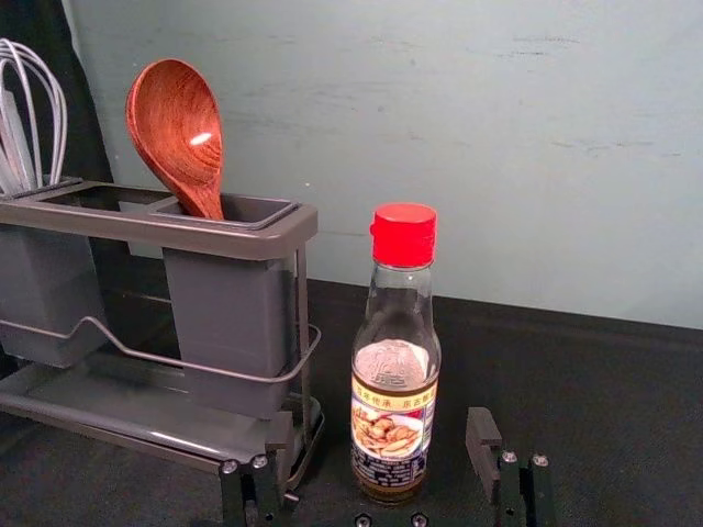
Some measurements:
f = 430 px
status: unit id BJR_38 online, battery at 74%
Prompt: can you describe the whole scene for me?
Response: a glass bottle with a red cap and a food label stands on a black surface, with dark gripper jaws at the bottom edge of the view. to the left is a grey utensil rack with cups holding a wooden spoon and a whisk. behind it all is a plain pale wall with some scuff marks.

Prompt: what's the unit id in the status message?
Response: BJR_38

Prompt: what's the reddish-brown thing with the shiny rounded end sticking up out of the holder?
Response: a wooden spoon

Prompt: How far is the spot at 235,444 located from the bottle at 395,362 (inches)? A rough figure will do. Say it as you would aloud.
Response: Five inches.

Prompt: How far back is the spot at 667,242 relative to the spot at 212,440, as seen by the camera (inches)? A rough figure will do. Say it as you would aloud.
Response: Sixteen inches.

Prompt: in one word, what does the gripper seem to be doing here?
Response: grasping

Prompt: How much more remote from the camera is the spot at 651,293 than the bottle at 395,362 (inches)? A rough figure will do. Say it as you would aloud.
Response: Twenty inches.

